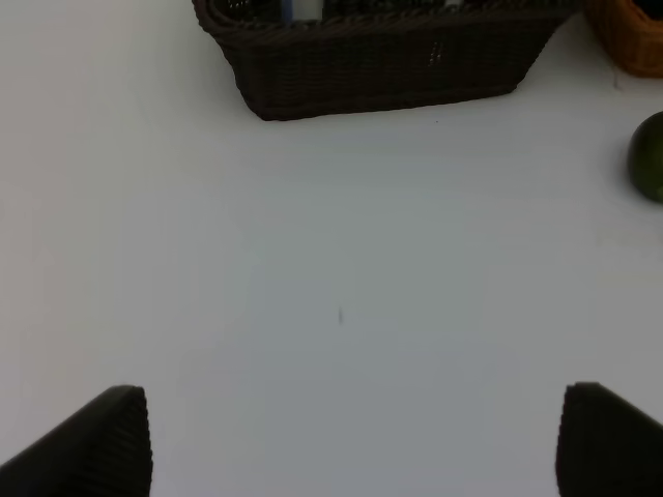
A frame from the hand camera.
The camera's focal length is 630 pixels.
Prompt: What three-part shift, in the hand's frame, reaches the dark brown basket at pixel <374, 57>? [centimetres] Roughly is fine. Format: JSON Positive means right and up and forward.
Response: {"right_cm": 3, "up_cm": 2, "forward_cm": 40}

